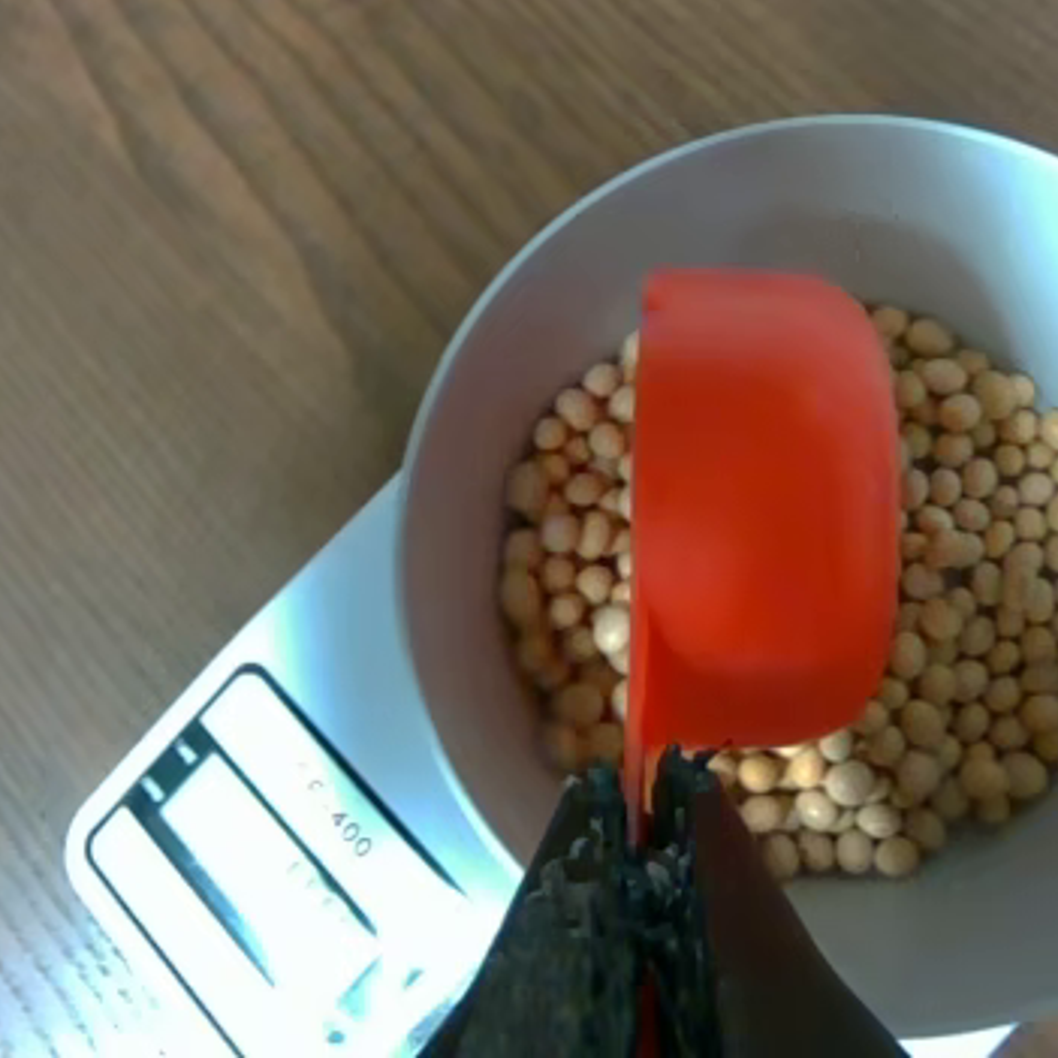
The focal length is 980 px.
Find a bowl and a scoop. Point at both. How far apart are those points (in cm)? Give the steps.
Bowl: at (963, 227), depth ~ 14.4 cm
Scoop: at (767, 420), depth ~ 10.8 cm
Offset in the image plane ~ 4.7 cm
Depth offset = 14.4 - 10.8 = 3.6 cm
Total distance = sqrt(offset in the image plane**2 + depth offset**2) = sqrt(4.7**2 + 3.6**2) = 5.9 cm
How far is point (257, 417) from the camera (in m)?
0.230
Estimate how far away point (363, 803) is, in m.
0.187
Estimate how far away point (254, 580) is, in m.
0.222
